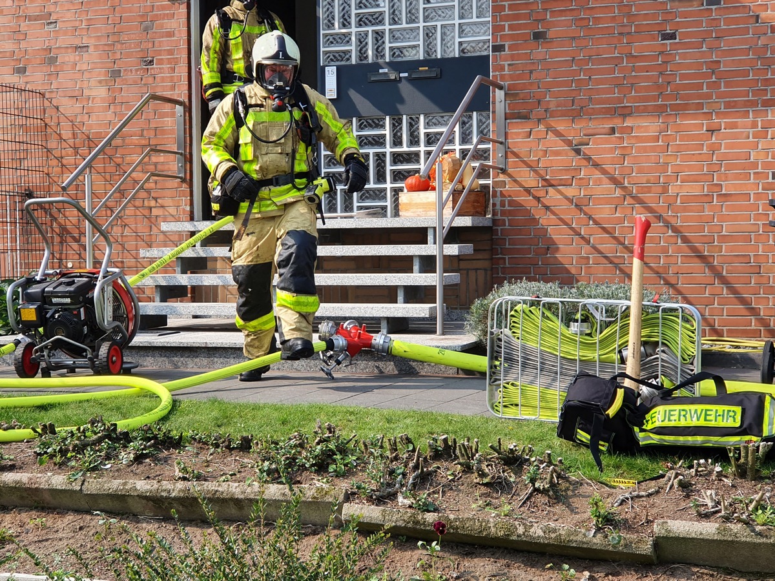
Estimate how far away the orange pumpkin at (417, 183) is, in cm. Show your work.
Edges: (404, 182), (429, 182)
Physical size ≈ 23.9 cm
Apparent size = 429 - 404 = 25 px
Focal length ≈ 880 px
Distance = focal length * physical size / apparent size = 880 * 23.9 / 25 = 841.3 cm
